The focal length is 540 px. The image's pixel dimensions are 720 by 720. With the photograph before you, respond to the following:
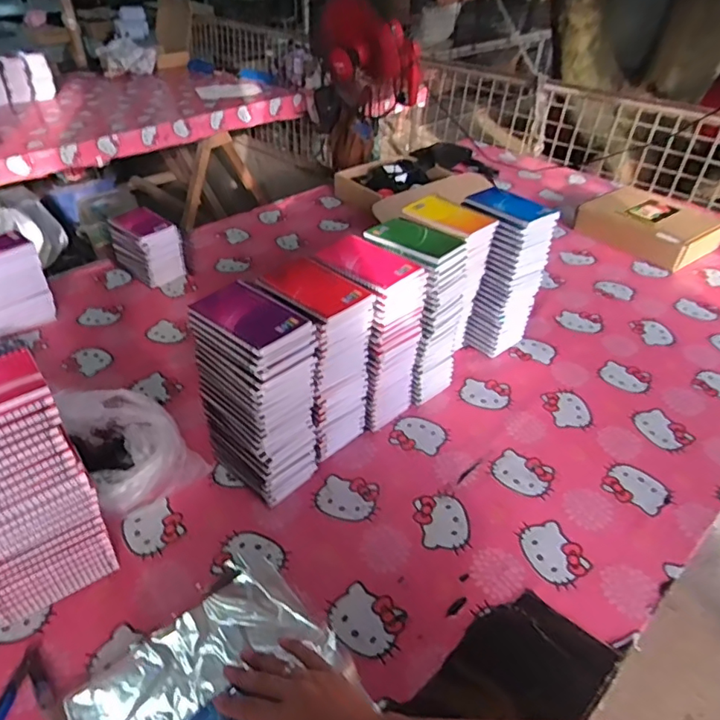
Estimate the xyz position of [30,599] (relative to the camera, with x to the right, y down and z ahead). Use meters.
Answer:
(-0.381, 0.276, 0.600)

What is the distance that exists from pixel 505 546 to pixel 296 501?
0.939ft

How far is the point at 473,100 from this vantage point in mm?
2100

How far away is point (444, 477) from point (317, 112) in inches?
94.04

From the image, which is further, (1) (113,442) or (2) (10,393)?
(1) (113,442)

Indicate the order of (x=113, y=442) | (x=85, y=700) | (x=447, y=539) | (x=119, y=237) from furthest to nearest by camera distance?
(x=119, y=237), (x=113, y=442), (x=447, y=539), (x=85, y=700)

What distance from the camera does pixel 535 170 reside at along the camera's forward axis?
188.3cm

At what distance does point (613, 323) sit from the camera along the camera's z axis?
1155mm

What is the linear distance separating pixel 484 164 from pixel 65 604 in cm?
174.6

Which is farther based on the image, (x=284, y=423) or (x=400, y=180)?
(x=400, y=180)

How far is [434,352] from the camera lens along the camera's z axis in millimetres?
877

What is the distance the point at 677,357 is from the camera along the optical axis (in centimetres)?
108.4

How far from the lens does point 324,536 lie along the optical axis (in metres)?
0.72

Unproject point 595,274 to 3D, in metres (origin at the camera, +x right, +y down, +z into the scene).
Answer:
(0.560, -0.206, 1.321)

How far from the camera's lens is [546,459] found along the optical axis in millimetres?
849

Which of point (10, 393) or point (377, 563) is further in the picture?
point (377, 563)

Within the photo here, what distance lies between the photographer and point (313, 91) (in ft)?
8.52

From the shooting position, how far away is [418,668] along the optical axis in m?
0.60

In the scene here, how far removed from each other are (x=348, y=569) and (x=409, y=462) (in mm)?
202

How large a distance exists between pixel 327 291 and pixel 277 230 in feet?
2.60

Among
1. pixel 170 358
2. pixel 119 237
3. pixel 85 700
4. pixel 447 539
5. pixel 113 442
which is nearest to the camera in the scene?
pixel 85 700

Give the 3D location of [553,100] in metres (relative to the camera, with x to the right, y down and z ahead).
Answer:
(0.667, -0.902, 1.889)

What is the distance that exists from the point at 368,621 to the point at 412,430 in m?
0.32
